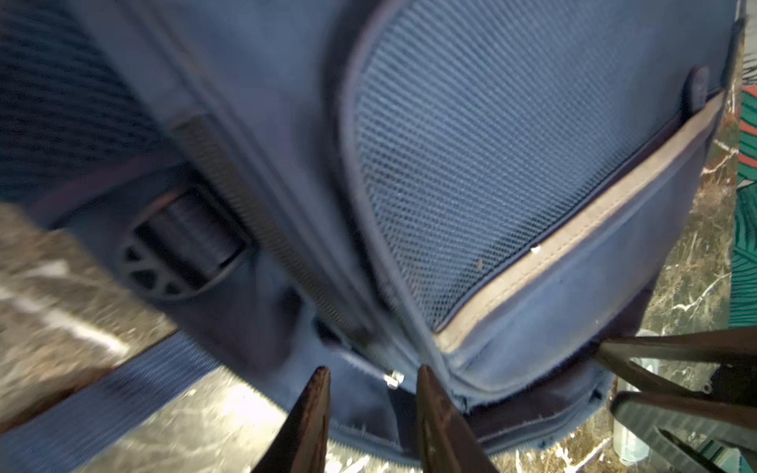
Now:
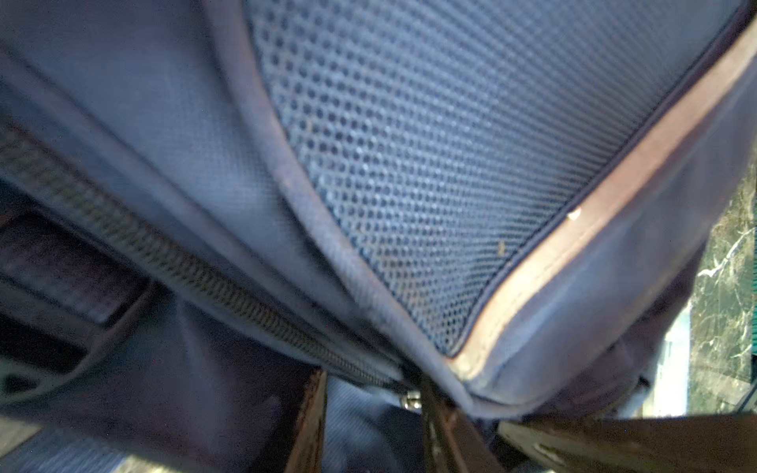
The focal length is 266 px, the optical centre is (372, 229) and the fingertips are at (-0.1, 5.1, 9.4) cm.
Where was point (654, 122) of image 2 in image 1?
[597, 193]
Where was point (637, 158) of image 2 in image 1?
[584, 216]
